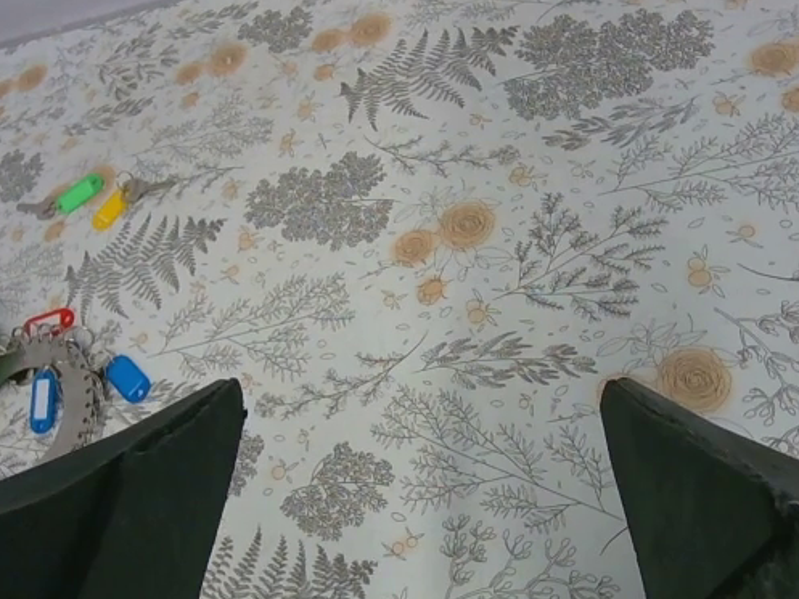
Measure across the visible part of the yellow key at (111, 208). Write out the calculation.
True size ≈ 3.8 cm
Endpoints: (95, 228), (123, 195)
Size in the image = √((123 - 95)² + (228 - 195)²) = 43 px
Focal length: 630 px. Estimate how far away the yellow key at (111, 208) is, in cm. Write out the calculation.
Depth = focal length · true size / size in the image = 630 · 3.8 / 43 = 55.7 cm
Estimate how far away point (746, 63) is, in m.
0.435
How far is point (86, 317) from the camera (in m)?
0.514
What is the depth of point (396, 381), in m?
0.411
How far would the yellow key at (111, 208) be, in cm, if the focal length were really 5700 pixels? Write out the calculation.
Depth = focal length · true size / size in the image = 5700 · 3.8 / 43 = 503.7 cm
